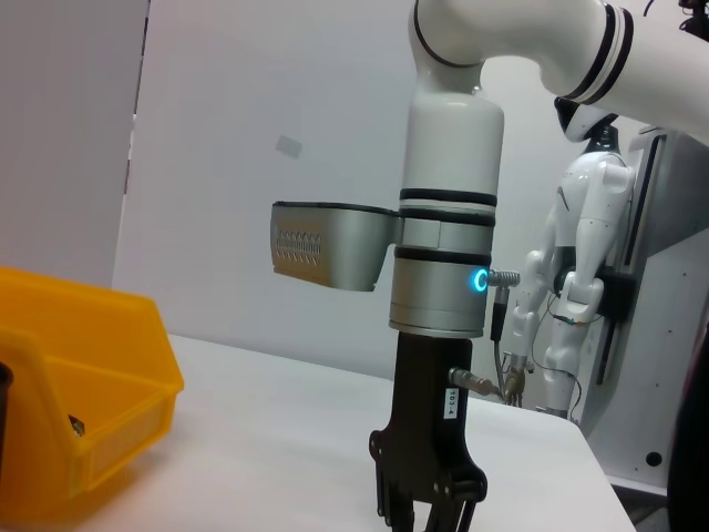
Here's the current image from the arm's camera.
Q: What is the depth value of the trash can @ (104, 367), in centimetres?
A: around 50.7 centimetres
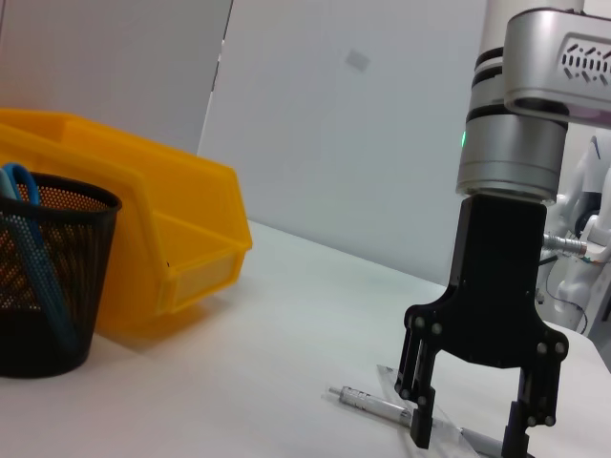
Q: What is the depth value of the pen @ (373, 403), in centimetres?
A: around 40.1 centimetres
